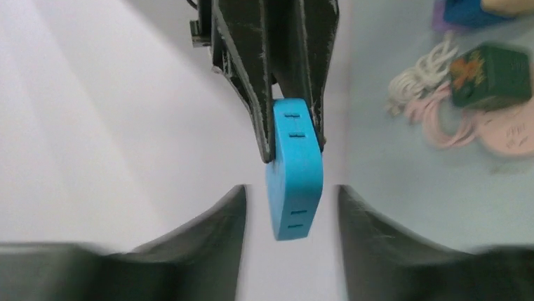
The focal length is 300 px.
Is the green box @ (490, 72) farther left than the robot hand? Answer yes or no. no
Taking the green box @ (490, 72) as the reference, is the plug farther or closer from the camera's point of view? closer
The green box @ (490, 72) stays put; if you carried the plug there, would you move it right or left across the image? right
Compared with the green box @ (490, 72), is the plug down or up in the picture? down
